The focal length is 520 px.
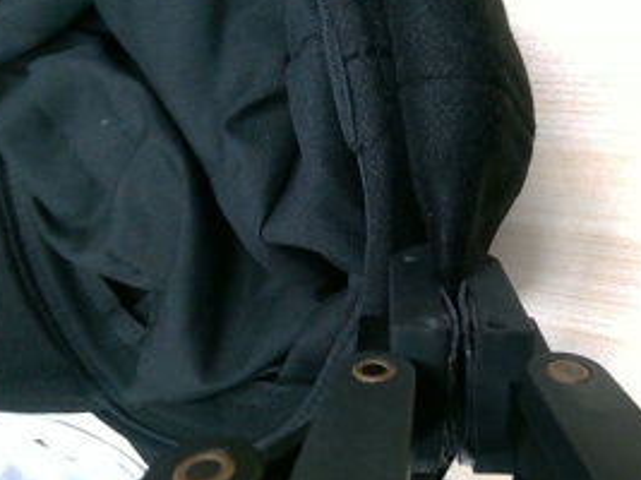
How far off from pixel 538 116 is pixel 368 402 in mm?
135

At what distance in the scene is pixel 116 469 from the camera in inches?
12.40

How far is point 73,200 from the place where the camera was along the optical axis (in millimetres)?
208

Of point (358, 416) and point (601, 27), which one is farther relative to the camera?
point (601, 27)

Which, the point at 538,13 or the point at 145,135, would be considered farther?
the point at 145,135

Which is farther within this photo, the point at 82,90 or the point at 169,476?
the point at 82,90

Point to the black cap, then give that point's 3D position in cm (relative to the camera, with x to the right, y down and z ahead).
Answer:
(452, 282), at (2.5, 0.8, 9.4)

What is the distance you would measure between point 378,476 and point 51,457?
13.63 inches

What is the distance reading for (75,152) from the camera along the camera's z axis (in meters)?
0.203

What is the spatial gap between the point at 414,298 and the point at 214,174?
114mm

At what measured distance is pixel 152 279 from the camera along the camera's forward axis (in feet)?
0.681

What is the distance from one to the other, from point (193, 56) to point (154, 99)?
0.070ft

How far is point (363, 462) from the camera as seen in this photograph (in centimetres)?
5.6

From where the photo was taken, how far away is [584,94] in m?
0.158

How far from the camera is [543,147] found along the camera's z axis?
16.7 centimetres

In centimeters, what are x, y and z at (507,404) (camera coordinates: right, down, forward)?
(2.9, 2.6, 7.7)

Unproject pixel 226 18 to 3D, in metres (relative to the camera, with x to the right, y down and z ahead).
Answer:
(-0.029, -0.071, 0.175)

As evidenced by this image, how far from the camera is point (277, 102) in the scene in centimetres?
17.4
